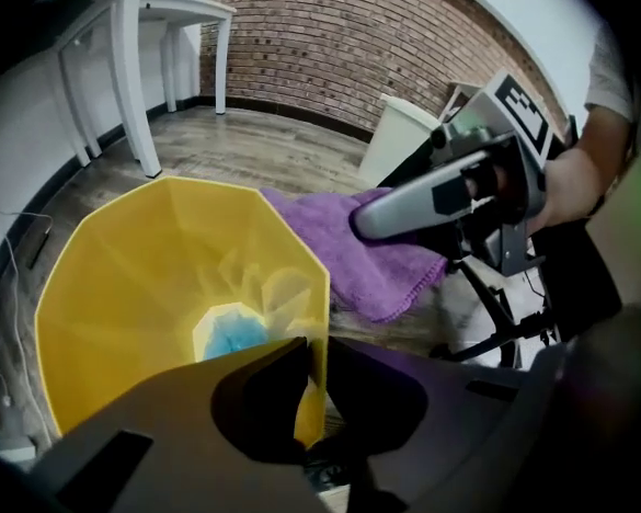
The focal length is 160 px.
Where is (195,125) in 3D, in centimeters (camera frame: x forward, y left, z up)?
(71.7, 77.6, 83.8)

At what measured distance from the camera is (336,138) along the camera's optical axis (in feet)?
3.42

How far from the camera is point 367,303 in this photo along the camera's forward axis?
10.9 cm

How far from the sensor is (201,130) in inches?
27.19

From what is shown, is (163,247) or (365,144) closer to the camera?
(163,247)

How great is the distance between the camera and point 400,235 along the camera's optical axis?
0.351 ft

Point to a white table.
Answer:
(133, 80)

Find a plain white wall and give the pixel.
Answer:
[6,135]

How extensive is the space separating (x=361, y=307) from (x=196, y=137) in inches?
43.63

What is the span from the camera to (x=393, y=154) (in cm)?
66.3

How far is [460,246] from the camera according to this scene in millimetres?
137

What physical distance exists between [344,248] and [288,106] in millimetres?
1485

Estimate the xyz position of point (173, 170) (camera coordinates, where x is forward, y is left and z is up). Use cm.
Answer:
(48.3, 58.9, 35.4)

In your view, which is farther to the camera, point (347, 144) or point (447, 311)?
point (347, 144)

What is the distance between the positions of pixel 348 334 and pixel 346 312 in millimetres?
55

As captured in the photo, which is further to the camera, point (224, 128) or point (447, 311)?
point (224, 128)

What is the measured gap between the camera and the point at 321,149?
2.845 ft

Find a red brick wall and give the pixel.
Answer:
[367,36]

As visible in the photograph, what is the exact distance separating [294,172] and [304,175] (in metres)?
0.04

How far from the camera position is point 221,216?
13.0 cm
